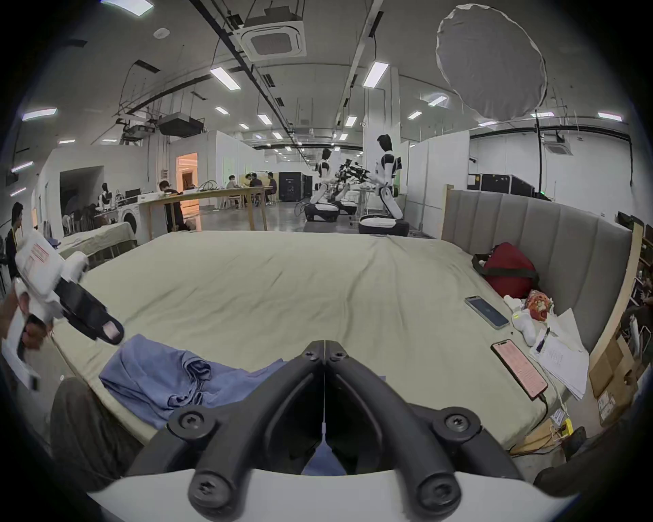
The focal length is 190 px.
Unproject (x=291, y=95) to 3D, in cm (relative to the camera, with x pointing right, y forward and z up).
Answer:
(-142.6, 596.0, 682.3)

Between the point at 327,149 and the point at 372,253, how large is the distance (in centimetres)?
359.9

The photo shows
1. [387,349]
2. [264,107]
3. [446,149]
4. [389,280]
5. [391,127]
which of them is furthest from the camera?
[264,107]

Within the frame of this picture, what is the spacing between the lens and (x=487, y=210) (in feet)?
2.249

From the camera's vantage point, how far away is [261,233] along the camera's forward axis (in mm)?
1127

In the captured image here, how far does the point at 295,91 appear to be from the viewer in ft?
18.503

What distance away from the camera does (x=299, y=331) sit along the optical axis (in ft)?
1.175

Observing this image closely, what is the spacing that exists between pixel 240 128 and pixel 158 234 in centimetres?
734.8

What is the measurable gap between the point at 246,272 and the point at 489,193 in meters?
1.103

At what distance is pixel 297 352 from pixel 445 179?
10.434 feet

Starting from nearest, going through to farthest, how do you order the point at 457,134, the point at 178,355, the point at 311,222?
1. the point at 178,355
2. the point at 457,134
3. the point at 311,222

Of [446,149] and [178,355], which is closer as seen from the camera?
[178,355]

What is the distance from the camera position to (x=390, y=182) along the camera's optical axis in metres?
2.313

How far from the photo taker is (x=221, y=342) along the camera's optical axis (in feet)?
0.996

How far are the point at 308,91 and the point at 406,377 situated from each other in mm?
8716

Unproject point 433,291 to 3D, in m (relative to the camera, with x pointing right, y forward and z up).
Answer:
(0.316, 0.513, -0.091)

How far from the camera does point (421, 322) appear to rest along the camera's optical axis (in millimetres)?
384

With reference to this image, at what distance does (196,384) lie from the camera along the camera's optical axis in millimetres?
203

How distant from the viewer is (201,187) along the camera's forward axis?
2.077 metres

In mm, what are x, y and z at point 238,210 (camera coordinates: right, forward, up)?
(-2992, 5969, 1726)

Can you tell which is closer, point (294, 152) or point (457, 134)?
point (457, 134)

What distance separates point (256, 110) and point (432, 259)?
895.9 cm
